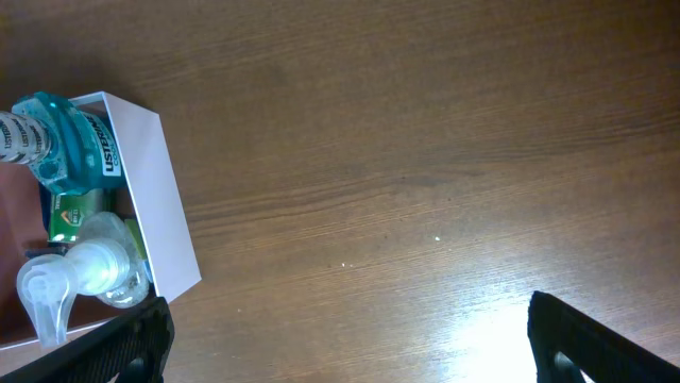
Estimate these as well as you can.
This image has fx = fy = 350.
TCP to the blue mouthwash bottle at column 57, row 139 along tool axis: 6 inches
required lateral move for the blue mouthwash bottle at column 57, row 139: left
